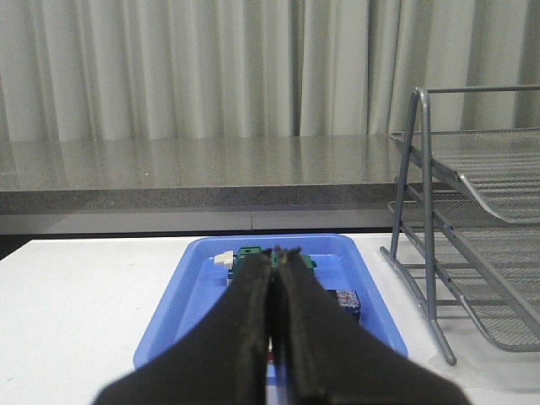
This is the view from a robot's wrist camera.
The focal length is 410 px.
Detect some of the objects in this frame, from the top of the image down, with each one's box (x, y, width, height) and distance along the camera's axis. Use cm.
blue plastic tray: [133, 234, 275, 134], 59.3 cm
green plastic object: [228, 246, 89, 37], 58.9 cm
white plastic part: [214, 251, 20, 19], 57.9 cm

